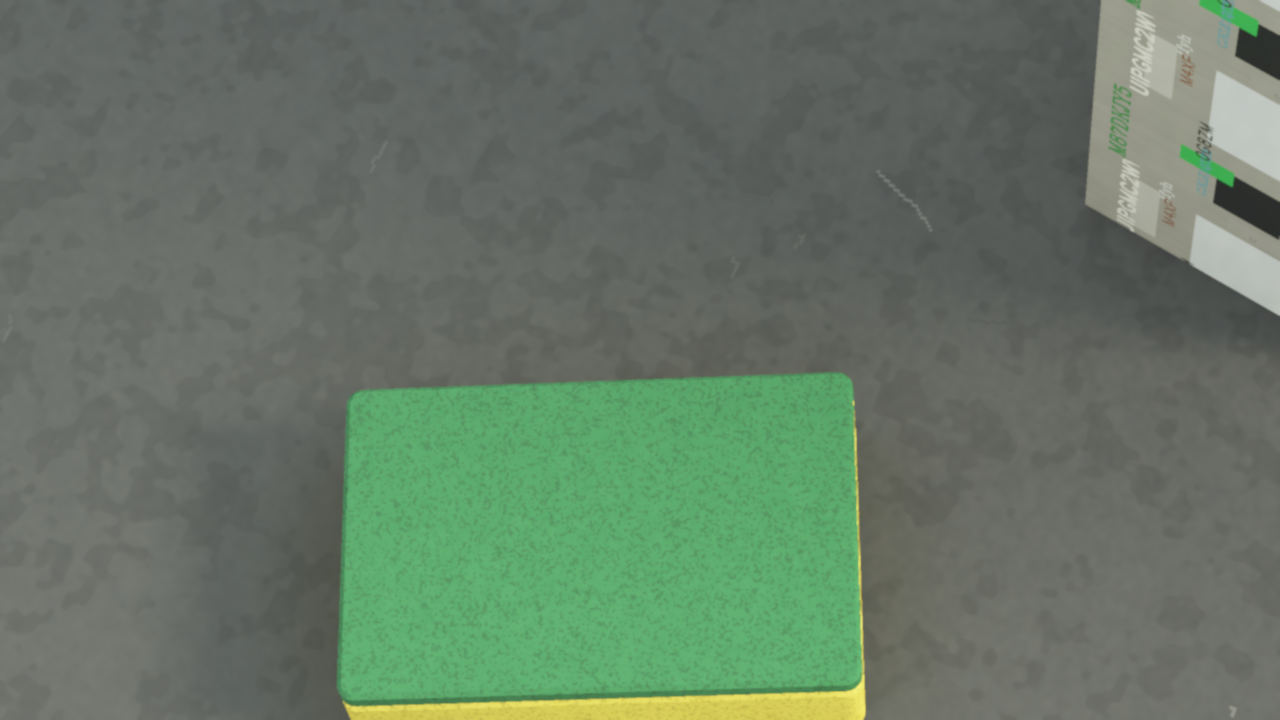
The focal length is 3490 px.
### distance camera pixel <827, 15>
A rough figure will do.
83 cm

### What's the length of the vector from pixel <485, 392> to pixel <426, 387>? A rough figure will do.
4 cm

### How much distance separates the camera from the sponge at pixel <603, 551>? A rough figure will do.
74 cm

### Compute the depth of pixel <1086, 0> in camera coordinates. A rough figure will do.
82 cm

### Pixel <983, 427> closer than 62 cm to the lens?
nope

